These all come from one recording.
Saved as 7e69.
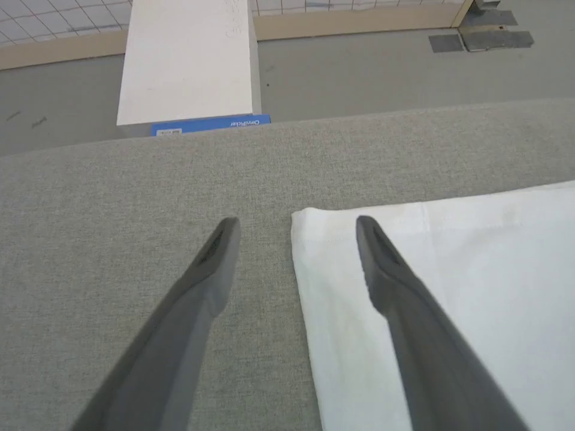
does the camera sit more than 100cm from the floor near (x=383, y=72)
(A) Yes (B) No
(B)
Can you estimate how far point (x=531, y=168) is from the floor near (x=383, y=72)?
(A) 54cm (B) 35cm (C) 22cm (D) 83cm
(A)
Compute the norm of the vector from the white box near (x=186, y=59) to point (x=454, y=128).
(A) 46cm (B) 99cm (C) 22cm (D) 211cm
(A)
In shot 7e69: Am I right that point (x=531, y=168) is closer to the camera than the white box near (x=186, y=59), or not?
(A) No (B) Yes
(B)
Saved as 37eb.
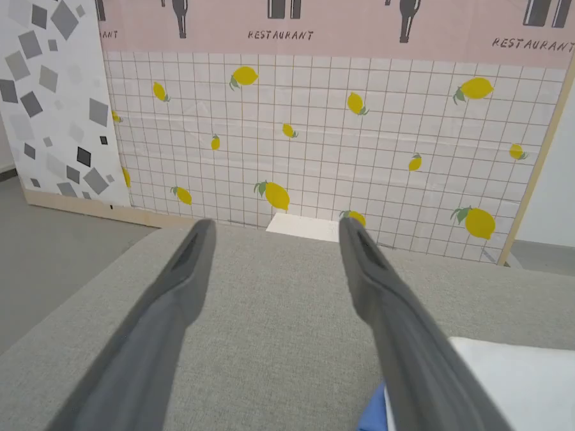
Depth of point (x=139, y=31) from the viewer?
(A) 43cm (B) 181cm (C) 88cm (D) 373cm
(C)
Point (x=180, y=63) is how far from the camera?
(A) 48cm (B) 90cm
(B)
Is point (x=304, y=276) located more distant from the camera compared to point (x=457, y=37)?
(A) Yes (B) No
(B)
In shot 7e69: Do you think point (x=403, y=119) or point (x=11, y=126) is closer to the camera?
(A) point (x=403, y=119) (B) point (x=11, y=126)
(A)
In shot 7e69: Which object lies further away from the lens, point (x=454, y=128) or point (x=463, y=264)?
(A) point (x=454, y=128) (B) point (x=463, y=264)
(A)
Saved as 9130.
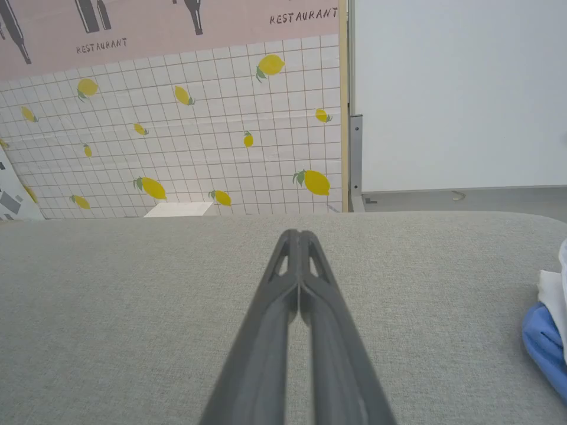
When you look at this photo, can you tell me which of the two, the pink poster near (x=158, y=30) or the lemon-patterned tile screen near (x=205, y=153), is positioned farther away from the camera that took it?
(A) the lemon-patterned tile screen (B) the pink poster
(A)
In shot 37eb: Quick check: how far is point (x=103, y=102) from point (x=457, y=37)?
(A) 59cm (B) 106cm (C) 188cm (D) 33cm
(B)
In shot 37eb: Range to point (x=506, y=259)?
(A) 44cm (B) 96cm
(B)
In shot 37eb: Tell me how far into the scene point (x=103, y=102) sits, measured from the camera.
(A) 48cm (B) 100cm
(B)
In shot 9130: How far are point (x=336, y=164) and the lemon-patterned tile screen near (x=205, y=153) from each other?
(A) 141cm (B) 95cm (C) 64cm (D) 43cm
(D)
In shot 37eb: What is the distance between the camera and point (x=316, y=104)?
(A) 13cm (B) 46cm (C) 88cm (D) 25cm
(C)
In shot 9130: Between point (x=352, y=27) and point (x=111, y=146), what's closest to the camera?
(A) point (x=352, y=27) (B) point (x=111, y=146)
(A)
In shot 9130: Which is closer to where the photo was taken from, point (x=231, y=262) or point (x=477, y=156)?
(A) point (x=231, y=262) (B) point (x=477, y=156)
(A)
